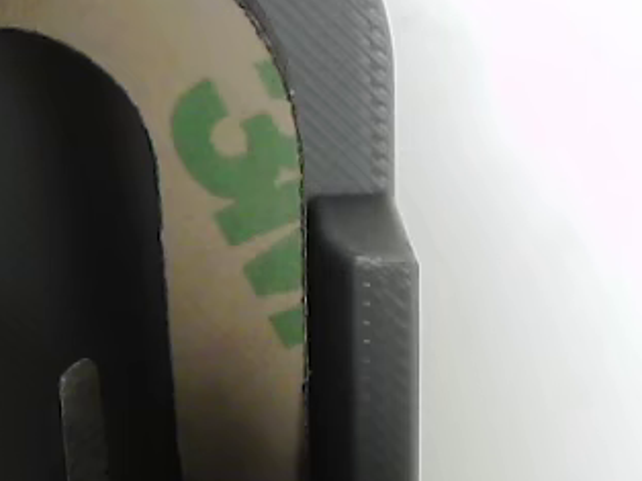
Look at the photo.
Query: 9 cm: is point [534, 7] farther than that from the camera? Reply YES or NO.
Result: YES
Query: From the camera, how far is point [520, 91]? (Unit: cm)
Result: 19.4 cm
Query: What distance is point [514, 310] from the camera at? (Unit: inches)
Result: 8.0 in
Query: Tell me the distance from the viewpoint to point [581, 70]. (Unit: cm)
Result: 19.3 cm
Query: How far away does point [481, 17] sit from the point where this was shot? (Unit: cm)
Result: 19.0 cm
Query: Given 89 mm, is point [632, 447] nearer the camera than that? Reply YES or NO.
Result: NO
